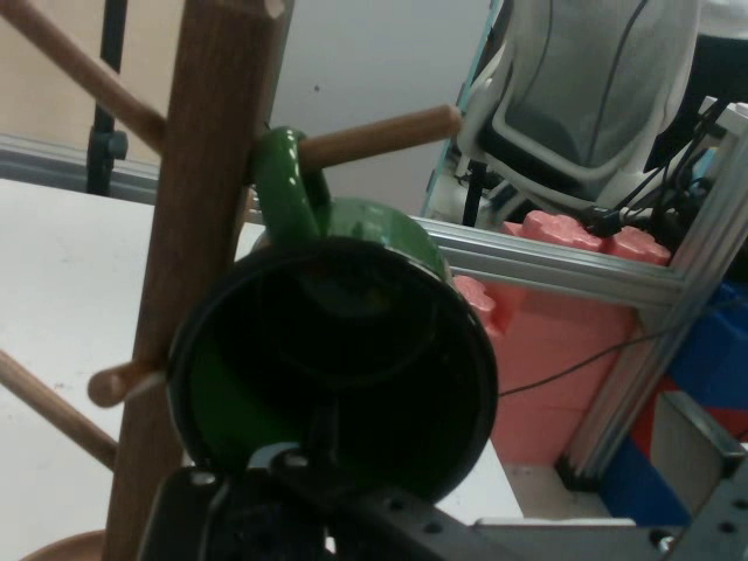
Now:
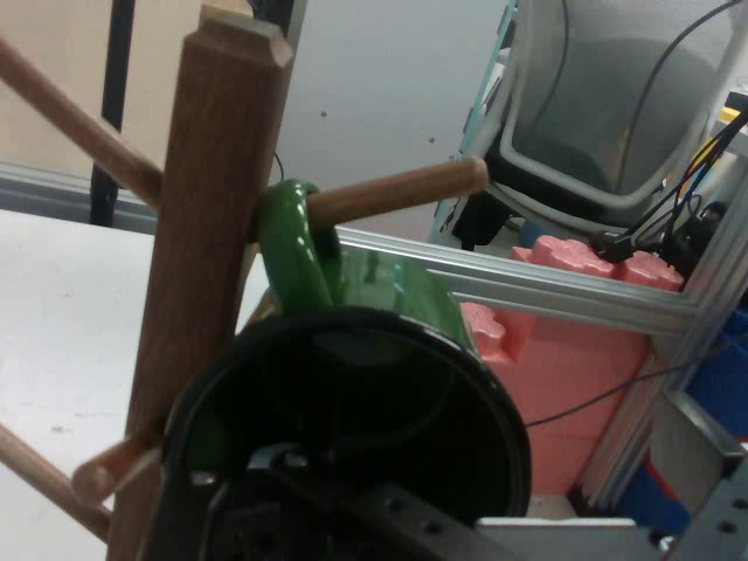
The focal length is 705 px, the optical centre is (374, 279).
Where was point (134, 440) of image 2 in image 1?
[142, 361]
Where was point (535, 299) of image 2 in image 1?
[525, 272]
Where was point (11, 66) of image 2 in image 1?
[28, 19]
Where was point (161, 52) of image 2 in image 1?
[156, 24]
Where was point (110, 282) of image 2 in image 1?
[108, 249]
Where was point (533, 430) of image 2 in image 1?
[520, 398]
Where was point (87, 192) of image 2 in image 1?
[83, 163]
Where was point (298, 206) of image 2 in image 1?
[290, 150]
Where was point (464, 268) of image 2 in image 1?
[457, 241]
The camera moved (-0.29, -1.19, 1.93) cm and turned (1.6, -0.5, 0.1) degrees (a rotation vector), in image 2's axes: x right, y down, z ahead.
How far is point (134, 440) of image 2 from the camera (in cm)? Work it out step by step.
Match in image 1: (142, 361)
Lens distortion: small
Without the rotation = (142, 361) rotated by (-1.6, 0.5, -0.1) degrees = (148, 381)
Disparity in y = 381 − 440 = -59 px
Pixels from centre = 381 − 279 = 102 px
Depth = (focal length × move down − pixels from centre × move ahead) ÷ disparity = (705 × (-1.19) − 102 × 1.93) ÷ (-59) = (-838.95 − 196.86) ÷ (-59) = -1035.81 ÷ (-59) = 17.6 cm
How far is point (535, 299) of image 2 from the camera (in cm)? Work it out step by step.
Match in image 1: (525, 272)
Lens distortion: small
Without the rotation = (525, 272) rotated by (-1.6, 0.5, -0.1) degrees = (531, 291)
Disparity in y = 291 − 299 = -8 px, too small to triangulate
Depth by eye ≈ 111.1 cm
